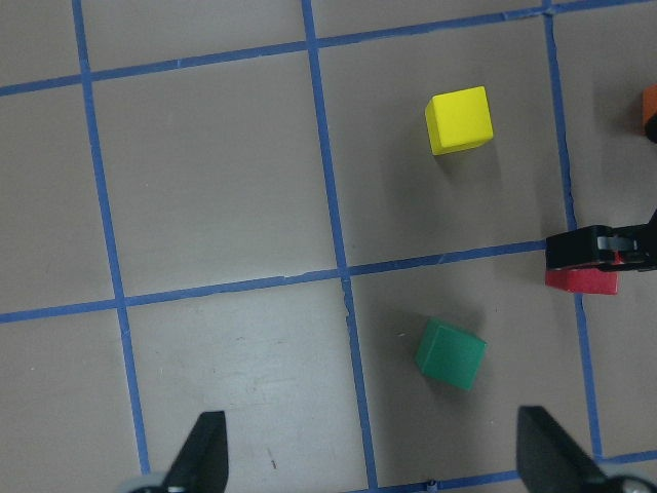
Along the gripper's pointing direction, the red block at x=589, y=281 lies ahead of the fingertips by two hundred eighty-six millimetres.
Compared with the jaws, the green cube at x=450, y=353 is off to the right.
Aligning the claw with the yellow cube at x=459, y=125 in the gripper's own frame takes one hundred four millimetres to the right and one hundred thirty-eight millimetres up.
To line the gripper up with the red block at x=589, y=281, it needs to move two hundred twenty-six millimetres to the right.
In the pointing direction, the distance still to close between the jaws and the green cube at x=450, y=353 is two hundred eighty-two millimetres.
